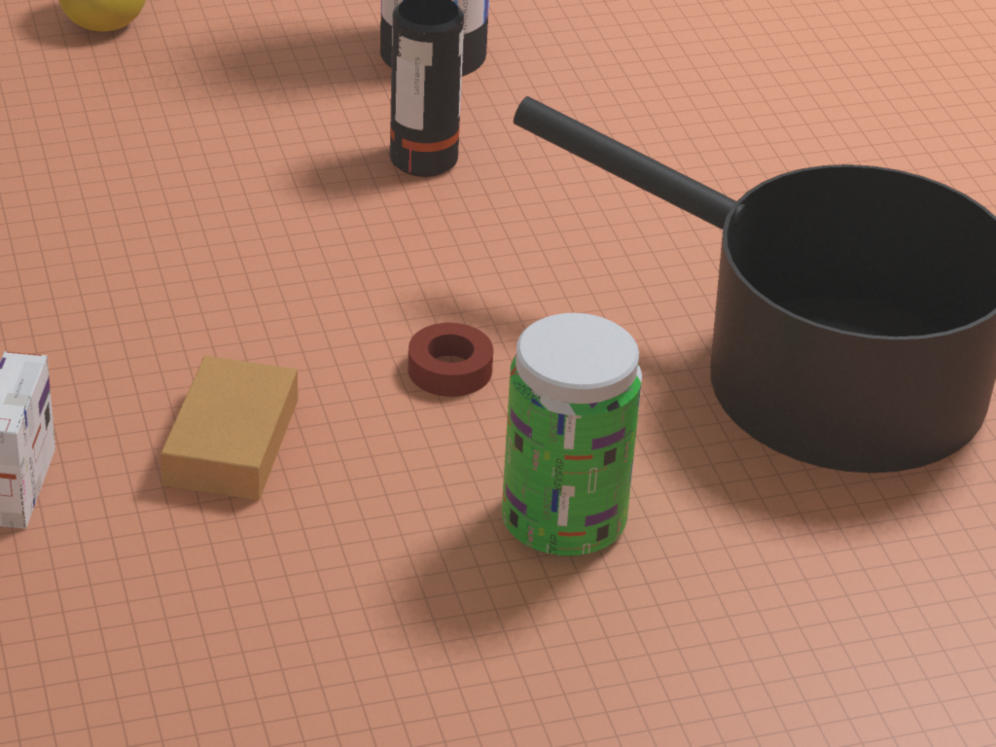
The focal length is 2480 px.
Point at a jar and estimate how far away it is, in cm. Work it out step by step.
Location: (571, 434)
Edge pixels: (563, 555), (580, 313)
Span in pixels = √((580 − 563)² + (555 − 313)²) = 243 px
True span ≈ 15.5 cm
Distance from the camera = focal length × true span / span in pixels = 2480 × 15.5 / 243 = 158.2 cm
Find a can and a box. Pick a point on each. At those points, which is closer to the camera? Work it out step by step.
Can: pixel (426, 86), depth ≈ 184.6 cm
Box: pixel (230, 428), depth ≈ 161.3 cm
Compare the depths: 161.3 < 184.6
Answer: box
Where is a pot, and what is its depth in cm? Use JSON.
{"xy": [843, 279], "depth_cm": 178.8}
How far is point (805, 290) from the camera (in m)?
1.791
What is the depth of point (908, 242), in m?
1.756
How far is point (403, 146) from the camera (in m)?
1.886
